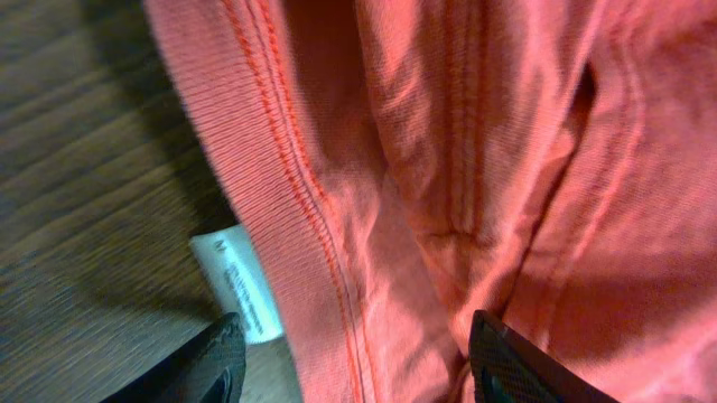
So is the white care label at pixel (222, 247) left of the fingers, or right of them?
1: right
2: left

2

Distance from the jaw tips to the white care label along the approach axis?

0.8 cm.

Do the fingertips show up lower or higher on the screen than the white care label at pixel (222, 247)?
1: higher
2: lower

2

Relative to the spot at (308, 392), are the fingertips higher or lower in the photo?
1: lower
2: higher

2

